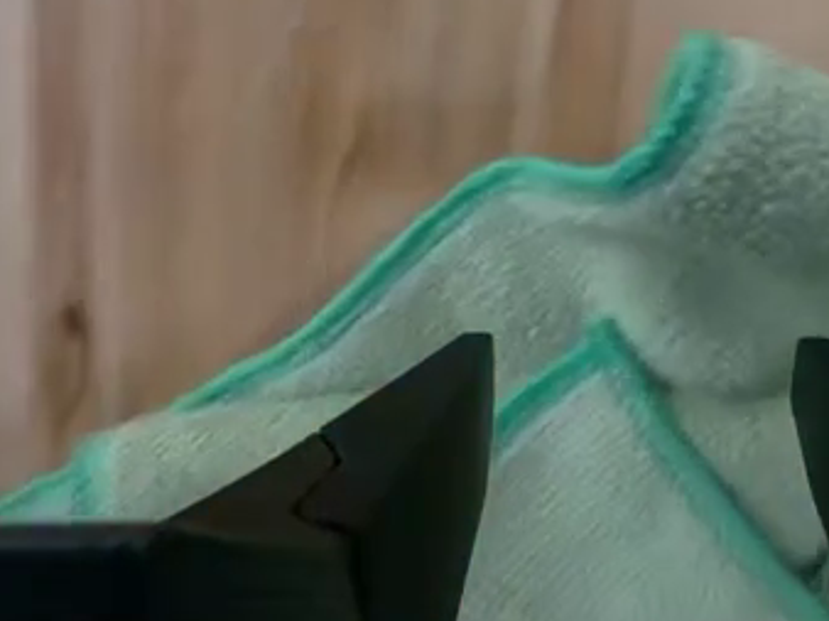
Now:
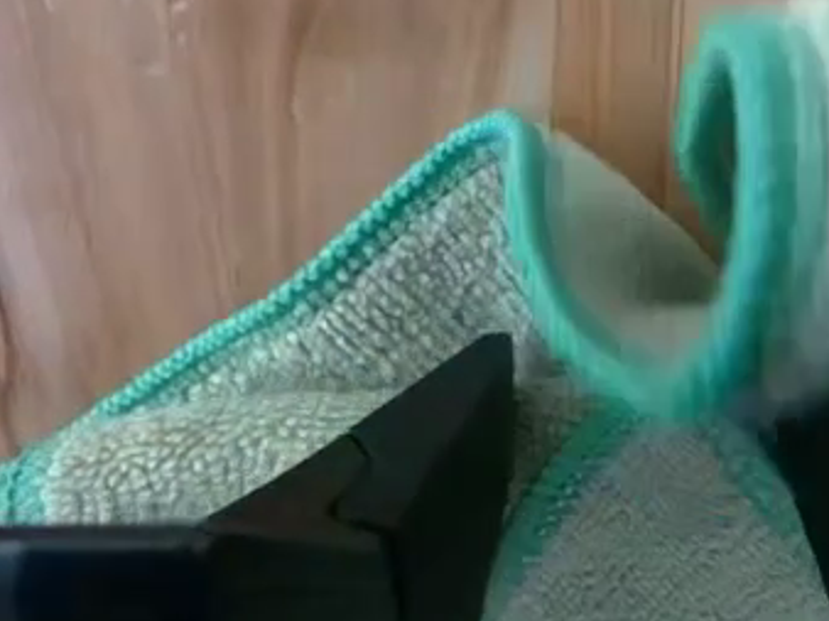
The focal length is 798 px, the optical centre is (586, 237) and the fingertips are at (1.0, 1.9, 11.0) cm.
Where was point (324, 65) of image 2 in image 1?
[366, 186]
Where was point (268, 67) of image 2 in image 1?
[327, 182]
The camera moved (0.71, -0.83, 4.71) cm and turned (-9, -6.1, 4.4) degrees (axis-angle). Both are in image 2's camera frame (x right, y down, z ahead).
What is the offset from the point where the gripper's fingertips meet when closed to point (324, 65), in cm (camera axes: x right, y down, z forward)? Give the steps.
Match in image 1: (366, 186)
Lens distortion: small
With the camera's turn undone = (366, 186) rotated by (9, 6.1, -4.4) degrees = (444, 75)
Parallax in x = 444 - 324 = 120 px
Pixels from centre = 444 - 586 = -142 px
Depth = (focal length · move right - pixels from centre · move ahead) / parallax = (798 · 0.71 - (-142) · 4.71) / 120 = (566.58 - (-668.82)) / 120 = 1235.4 / 120 = 10.3 cm
Right of the camera = (x - centre x) · depth / focal length = (324 - 586) · 10.3 / 798 = -3.4 cm
Down from the camera = (y - centre y) · depth / focal length = (65 - 237) · 10.3 / 798 = -2.2 cm
Offset = (right, down, depth) - fingertips = (-3.4, -2.2, 10.3) - (1.0, 1.9, 11.0) = (-4.4, -4.1, -0.7) cm
Would closing now pinch that exact spot? no
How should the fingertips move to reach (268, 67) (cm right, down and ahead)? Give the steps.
Match in image 1: (327, 182)
Lens distortion: small
With the camera's turn undone = (327, 182) rotated by (9, 6.1, -4.4) degrees = (406, 74)
Parallax in x = 406 - 268 = 138 px
Pixels from centre = 406 - 586 = -180 px
Depth = (focal length · move right - pixels from centre · move ahead) / parallax = (798 · 0.71 - (-180) · 4.71) / 138 = (566.58 - (-847.8)) / 138 = 1414.38 / 138 = 10.2 cm
Right of the camera = (x - centre x) · depth / focal length = (268 - 586) · 10.2 / 798 = -4.1 cm
Down from the camera = (y - centre y) · depth / focal length = (67 - 237) · 10.2 / 798 = -2.2 cm
Offset = (right, down, depth) - fingertips = (-4.1, -2.2, 10.2) - (1.0, 1.9, 11.0) = (-5.1, -4.1, -0.8) cm
Would closing now pinch that exact spot? no
